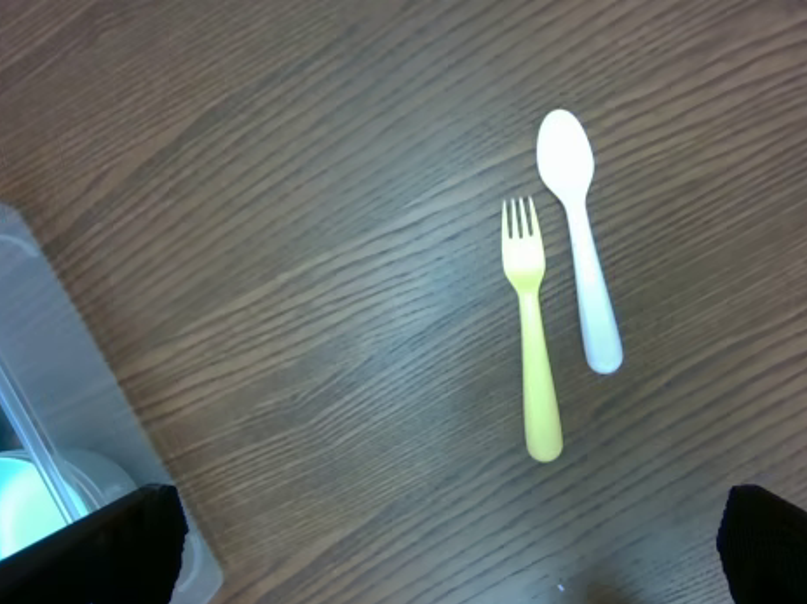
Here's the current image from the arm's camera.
Nudging the white handle sideways with fingers on its left side in the camera's view: away from the gripper or toward the gripper?
Answer:
away from the gripper
Poking the white handle so it moves toward the image's vertical centre line: left or right side?
Answer:
right
